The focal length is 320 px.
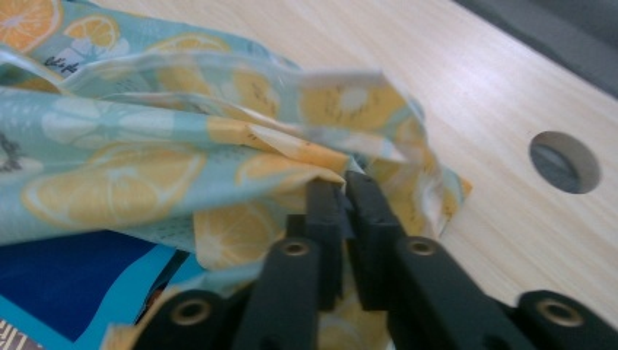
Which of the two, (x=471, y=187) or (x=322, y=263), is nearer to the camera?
(x=322, y=263)

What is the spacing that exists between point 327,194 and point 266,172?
2.7 centimetres

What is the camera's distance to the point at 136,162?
11.7 centimetres

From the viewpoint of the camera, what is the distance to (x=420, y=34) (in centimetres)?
25.5

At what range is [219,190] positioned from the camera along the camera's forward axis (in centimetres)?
10.7

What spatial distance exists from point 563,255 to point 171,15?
1.052 ft

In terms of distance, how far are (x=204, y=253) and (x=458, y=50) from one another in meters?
0.240

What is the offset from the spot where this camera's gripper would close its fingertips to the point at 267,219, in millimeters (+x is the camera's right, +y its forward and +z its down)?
(-25, 14, 11)

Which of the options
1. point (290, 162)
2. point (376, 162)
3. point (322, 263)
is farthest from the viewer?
point (376, 162)

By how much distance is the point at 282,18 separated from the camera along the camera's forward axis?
0.836 ft

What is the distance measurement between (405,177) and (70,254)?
17.3cm

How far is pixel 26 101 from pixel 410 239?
0.494ft

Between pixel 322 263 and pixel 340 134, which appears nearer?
pixel 322 263

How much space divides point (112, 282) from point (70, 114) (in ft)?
0.277

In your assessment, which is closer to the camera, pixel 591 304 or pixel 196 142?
pixel 196 142

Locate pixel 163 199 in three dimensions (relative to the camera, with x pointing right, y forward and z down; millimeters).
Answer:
(-49, 107, 8)

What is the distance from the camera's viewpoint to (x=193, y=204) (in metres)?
0.108

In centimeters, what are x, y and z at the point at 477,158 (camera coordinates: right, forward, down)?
(11.3, 21.1, -1.1)

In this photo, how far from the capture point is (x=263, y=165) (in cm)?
11.1

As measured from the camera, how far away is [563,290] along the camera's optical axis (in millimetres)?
179

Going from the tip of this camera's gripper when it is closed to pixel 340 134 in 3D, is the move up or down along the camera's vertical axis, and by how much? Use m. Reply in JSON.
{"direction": "up", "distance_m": 0.024}

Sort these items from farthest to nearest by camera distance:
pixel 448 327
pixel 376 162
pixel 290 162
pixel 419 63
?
pixel 419 63 → pixel 376 162 → pixel 290 162 → pixel 448 327

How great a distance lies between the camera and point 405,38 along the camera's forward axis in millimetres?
252

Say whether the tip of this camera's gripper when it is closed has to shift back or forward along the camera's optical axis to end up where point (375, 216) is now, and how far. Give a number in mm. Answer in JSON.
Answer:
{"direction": "back", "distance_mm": 34}

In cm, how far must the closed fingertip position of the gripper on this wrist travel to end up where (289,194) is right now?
1.6

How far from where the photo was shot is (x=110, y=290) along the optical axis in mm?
152

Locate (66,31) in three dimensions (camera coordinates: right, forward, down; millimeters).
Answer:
(-142, 185, -84)
